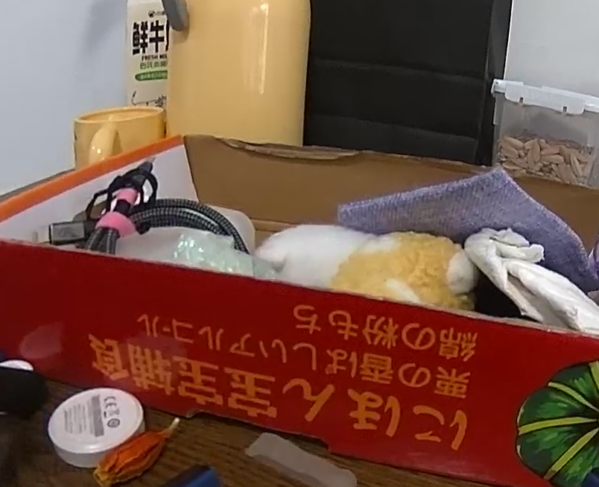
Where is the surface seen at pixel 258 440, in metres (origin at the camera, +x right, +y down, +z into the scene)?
(-0.017, 0.073, 0.199)

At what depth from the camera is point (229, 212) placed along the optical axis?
32.5 cm

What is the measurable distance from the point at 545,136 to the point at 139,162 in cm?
35.8

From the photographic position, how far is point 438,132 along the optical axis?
1.810ft

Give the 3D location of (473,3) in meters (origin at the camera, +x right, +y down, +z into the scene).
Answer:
(0.158, -0.244, 0.495)

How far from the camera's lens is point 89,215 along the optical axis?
0.302 meters

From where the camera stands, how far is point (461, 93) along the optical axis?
52.9cm

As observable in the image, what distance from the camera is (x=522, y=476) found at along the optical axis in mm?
174

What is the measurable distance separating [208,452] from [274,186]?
251 millimetres

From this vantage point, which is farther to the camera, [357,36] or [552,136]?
[357,36]

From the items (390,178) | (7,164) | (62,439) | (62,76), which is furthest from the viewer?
(7,164)

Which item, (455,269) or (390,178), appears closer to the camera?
(455,269)

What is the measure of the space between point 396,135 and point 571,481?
0.454 metres

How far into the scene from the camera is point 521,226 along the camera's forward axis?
0.801 ft

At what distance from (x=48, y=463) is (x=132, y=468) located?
0.131 ft

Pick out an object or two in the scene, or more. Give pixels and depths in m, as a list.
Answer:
- open red cardboard box (328, 369): 0.183 m

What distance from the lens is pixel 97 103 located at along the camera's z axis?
3.025 feet

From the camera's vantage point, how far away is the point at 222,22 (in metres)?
0.475
